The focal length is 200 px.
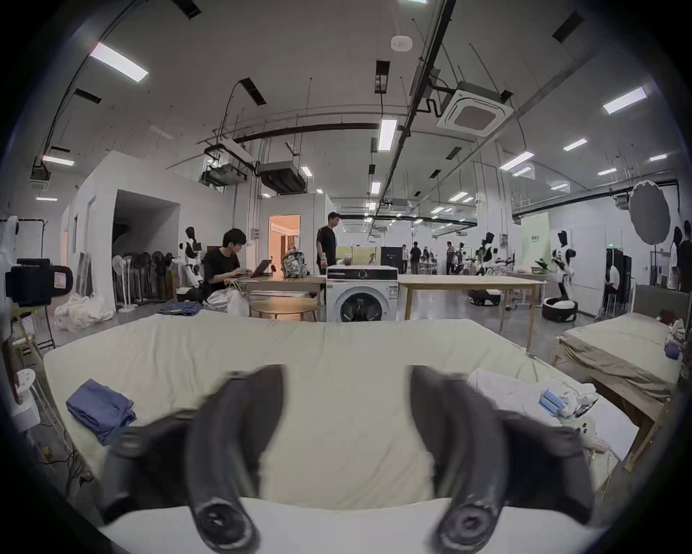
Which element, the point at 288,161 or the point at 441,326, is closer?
the point at 441,326

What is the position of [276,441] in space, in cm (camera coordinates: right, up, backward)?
(-14.3, -33.9, -31.9)

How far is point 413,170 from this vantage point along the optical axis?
800.7cm

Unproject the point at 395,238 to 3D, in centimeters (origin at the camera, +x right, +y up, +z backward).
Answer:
(201.7, 158.1, -814.2)

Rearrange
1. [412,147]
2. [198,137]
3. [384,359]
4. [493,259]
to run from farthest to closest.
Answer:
[412,147] > [198,137] > [493,259] > [384,359]

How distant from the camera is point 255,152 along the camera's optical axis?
213.63 inches

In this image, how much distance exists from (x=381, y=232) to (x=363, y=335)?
7.710 m

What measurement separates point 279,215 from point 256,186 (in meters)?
1.362

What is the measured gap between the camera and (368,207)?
8457mm

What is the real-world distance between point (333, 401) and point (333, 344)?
35.8 centimetres

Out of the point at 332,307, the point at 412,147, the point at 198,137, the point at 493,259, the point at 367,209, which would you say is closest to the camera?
the point at 332,307

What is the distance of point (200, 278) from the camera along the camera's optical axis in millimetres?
3455

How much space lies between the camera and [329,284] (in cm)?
167.2

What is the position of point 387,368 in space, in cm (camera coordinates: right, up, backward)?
(13.8, -30.4, -63.2)

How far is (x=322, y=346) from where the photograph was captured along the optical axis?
80.0 centimetres

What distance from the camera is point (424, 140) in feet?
19.622

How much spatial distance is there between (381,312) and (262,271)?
4.171 feet

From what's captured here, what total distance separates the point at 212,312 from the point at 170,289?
13.711ft

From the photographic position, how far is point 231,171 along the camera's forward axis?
486.1cm

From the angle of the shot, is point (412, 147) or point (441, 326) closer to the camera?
point (441, 326)

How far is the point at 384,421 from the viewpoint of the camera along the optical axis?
389mm

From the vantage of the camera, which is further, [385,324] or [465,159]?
[465,159]

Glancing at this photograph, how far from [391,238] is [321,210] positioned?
3191 mm
